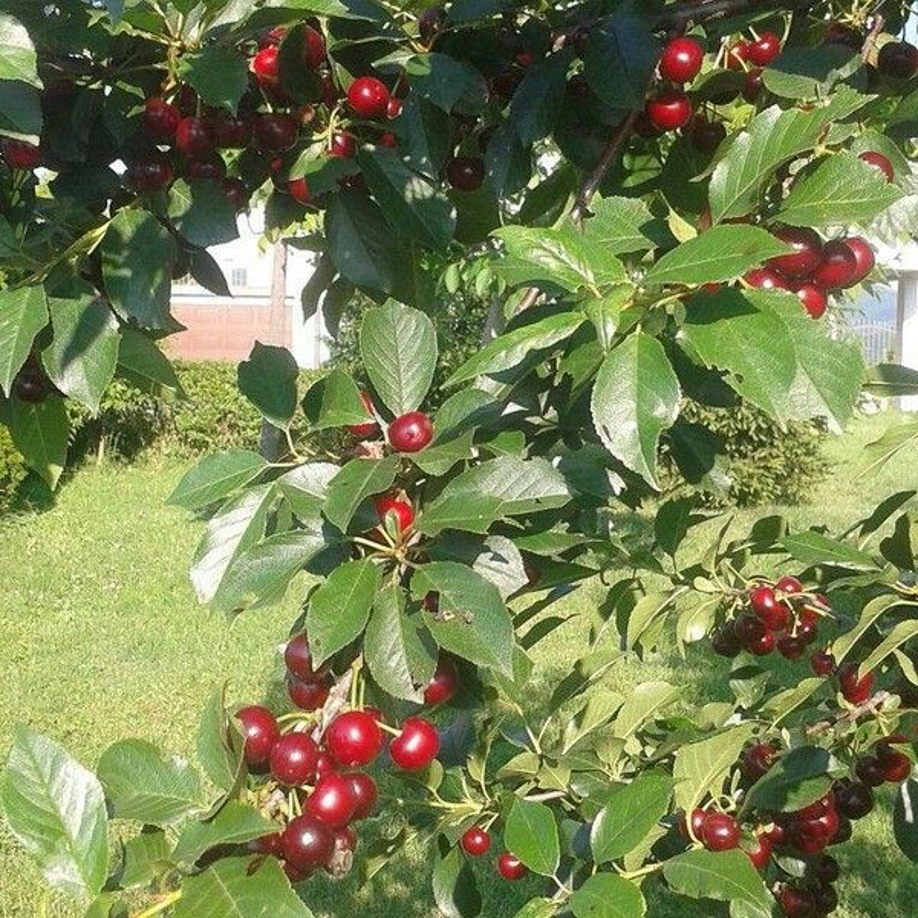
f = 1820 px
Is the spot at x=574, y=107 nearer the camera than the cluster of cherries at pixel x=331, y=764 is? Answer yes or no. no
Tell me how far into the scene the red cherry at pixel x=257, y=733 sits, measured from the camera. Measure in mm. 652 mm
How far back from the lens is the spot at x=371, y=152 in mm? 802 mm
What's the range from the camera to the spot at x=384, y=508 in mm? 697 mm
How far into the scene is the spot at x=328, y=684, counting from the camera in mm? 688 mm
